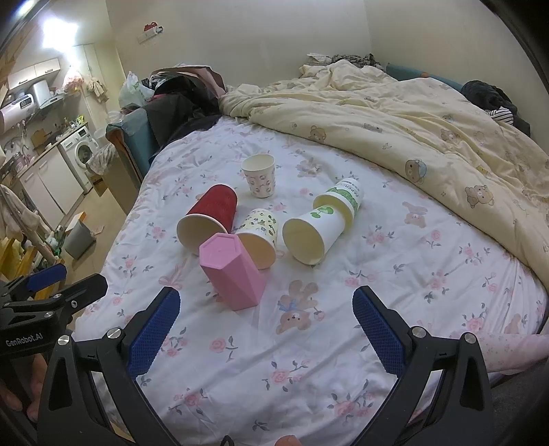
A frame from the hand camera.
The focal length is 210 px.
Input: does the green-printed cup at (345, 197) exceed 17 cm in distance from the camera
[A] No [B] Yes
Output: B
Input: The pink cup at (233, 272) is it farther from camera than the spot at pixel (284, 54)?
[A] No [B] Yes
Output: A
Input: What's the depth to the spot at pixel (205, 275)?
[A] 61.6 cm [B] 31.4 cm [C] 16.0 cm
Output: B
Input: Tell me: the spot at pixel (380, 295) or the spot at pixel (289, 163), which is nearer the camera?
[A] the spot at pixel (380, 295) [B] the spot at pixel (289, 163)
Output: A
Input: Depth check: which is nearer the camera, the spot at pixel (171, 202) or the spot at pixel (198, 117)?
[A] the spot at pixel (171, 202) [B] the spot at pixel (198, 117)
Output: A
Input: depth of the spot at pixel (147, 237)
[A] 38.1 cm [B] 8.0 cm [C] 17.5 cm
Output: A
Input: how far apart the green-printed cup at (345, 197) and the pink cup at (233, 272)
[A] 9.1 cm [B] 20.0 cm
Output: B
